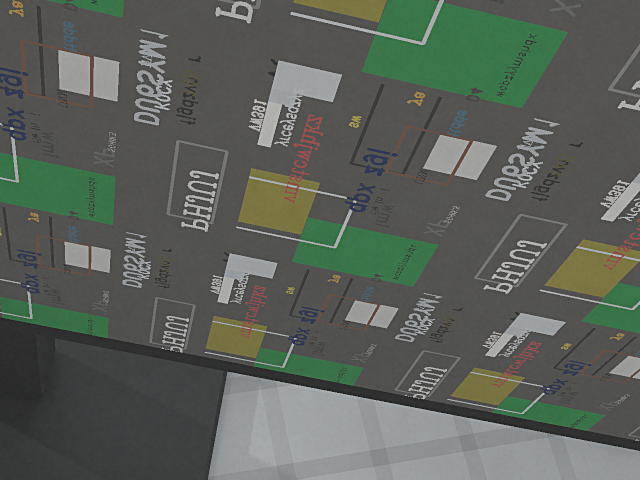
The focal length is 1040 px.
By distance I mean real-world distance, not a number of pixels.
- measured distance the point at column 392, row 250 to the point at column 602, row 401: 12.5 centimeters.
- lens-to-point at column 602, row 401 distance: 38.3 centimeters.
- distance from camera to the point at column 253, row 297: 34.6 centimeters.
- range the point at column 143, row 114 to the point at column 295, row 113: 4.0 centimeters.
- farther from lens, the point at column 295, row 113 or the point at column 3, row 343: The point at column 3, row 343.
